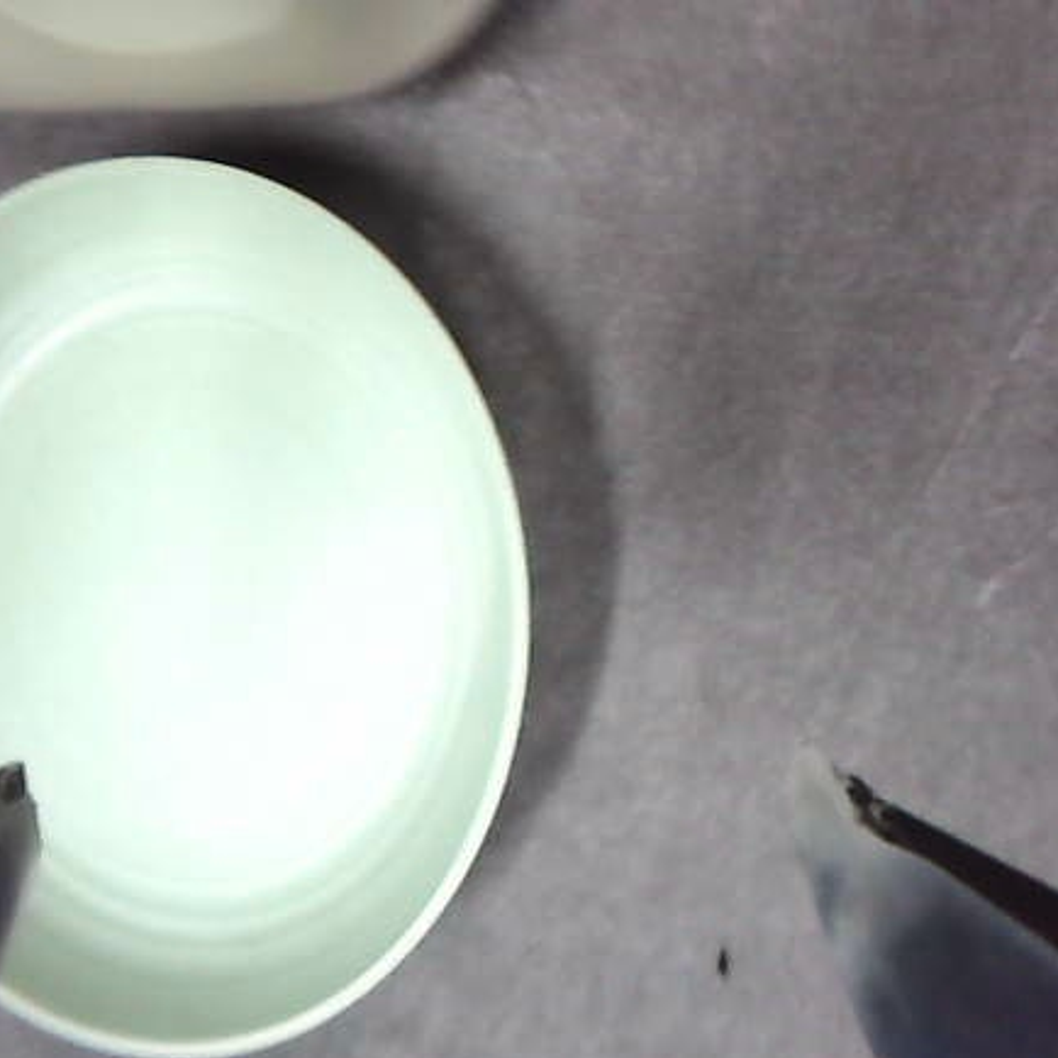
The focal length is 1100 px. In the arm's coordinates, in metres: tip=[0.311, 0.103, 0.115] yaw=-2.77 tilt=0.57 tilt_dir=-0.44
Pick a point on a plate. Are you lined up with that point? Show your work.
Plate: at (149, 600)
Spot straight below the gripper: (618, 721)
Gap right in the image ≈ -0.114 m
Gap up in the image ≈ 0.024 m
Image right, in the arm's axes = (cos(yaw), sin(yaw)) = (cos(-2.77), sin(-2.77)) = (-0.932, -0.363)
Image up, in the arm's axes = (-sin(yaw), cos(yaw)) = (0.363, -0.932)
Move = gap right · image right + gap up · image up = -0.114 · (-0.932, -0.363) + 0.024 · (0.363, -0.932) = (0.115, 0.019) m
Goal = tip + move = (0.311, 0.103) + (0.115, 0.019) = (0.426, 0.122) m
Length of the move = √(0.115² + 0.019²) = 0.117 m
Lined up (within 0.02 m)? 0.117 ≥ 0.02, so no
